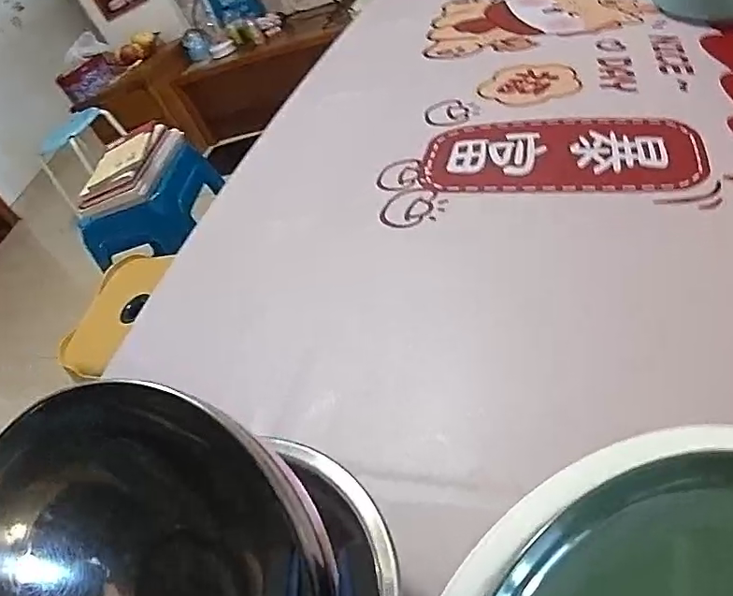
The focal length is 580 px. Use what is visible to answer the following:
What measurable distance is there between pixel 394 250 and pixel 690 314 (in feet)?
0.609

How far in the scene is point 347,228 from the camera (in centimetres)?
40.0

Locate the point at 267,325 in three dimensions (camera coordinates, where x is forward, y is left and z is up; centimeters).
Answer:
(35.8, 6.2, -1.7)

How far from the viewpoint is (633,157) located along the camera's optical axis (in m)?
0.361

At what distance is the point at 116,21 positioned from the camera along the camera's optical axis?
236.2 centimetres

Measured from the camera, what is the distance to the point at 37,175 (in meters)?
3.208

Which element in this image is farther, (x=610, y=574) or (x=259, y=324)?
(x=259, y=324)

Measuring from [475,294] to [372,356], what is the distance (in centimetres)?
6.8

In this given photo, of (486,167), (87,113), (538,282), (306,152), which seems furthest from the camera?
(87,113)

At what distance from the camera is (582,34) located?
20.50 inches

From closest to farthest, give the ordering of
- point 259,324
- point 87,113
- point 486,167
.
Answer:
point 259,324 → point 486,167 → point 87,113

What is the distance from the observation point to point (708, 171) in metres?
0.331

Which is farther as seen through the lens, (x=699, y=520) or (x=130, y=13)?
(x=130, y=13)

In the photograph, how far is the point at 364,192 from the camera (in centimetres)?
42.6

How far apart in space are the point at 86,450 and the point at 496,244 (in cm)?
26.2

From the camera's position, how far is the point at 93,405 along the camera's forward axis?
0.486 feet

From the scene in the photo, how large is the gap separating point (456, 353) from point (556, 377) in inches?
2.15

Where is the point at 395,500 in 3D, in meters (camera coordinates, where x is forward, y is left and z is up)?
(0.247, -0.014, -0.091)

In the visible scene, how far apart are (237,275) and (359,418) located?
17.0 cm

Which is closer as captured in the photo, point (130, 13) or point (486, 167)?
point (486, 167)

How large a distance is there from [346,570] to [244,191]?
0.429 metres

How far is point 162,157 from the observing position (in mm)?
1268

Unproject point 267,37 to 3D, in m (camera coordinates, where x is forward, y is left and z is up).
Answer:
(2.177, 0.377, 1.093)
